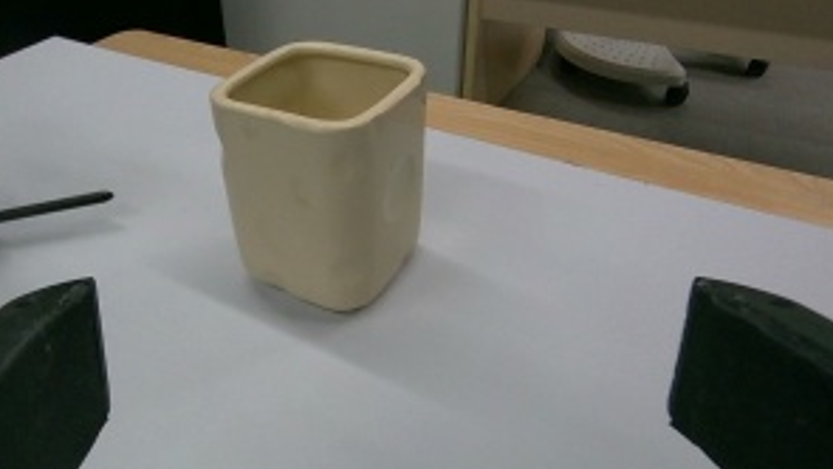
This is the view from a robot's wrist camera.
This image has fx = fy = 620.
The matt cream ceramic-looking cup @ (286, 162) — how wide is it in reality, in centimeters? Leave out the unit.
9.5
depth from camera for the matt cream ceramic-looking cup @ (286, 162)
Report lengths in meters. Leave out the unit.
0.257
